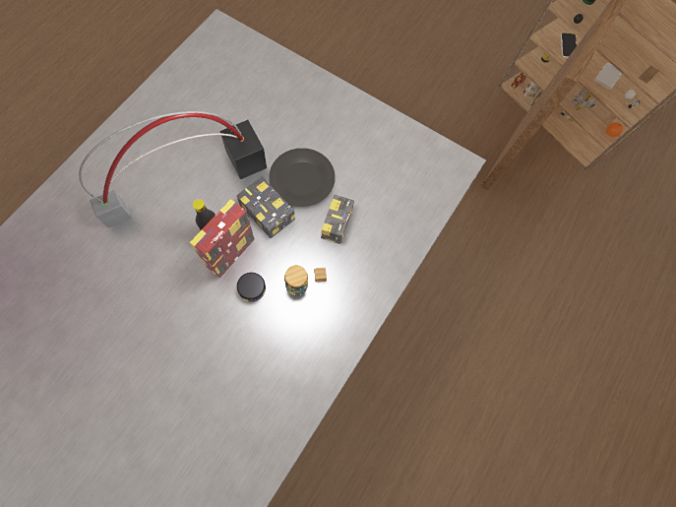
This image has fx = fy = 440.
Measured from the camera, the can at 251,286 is 4.2 ft away.
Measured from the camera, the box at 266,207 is 4.4 ft away.
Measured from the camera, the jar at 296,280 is 4.0 ft away.
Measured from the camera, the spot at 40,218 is 4.4 ft away.
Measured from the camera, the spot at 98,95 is 8.1 ft away.
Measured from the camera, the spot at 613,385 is 7.0 ft away.
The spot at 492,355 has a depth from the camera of 7.0 ft.
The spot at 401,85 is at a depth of 8.7 ft.
